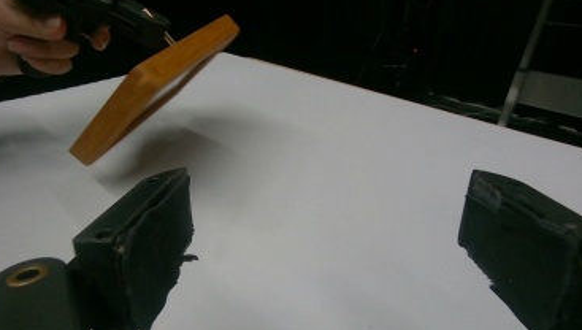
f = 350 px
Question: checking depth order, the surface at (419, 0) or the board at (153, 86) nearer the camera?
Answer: The board at (153, 86)

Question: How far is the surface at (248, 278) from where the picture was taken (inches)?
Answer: 9.1 in

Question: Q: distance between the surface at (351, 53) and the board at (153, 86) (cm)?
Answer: 146.5 cm

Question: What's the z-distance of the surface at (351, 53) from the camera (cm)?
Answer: 157.7 cm

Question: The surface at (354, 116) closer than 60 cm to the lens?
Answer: Yes

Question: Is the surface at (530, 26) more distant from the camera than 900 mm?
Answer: Yes

